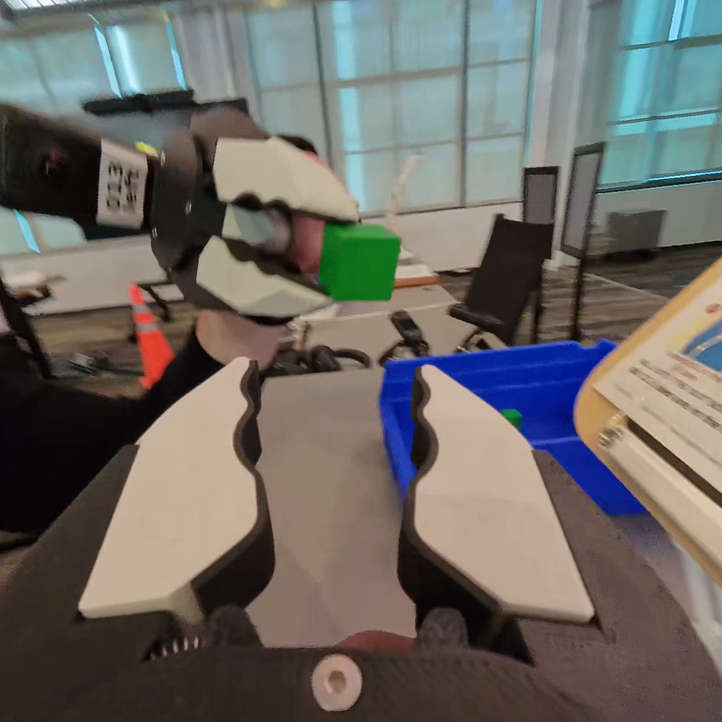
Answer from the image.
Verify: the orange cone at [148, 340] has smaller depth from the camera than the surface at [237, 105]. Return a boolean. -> true
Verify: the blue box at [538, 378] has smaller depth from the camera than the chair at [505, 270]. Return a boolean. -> true
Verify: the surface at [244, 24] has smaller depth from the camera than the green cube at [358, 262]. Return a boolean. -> false
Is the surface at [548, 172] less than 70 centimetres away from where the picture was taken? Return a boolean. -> false
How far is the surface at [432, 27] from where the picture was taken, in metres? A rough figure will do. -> 4.62 metres
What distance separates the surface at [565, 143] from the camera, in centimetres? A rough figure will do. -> 476 centimetres
